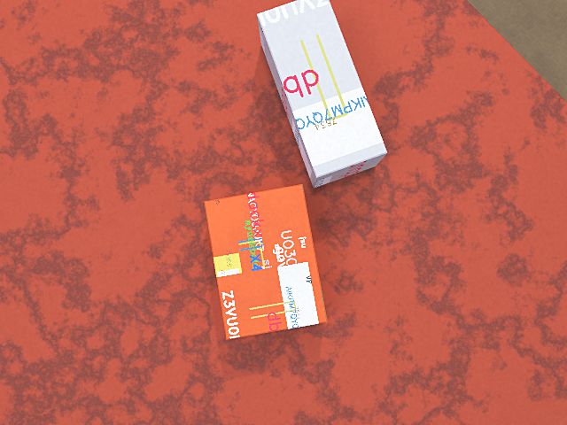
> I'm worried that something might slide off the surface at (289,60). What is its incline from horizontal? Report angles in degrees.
0
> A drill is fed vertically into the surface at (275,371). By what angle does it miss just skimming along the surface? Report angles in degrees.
90
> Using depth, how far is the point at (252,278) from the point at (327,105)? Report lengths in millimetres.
120
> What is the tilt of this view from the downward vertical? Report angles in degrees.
5
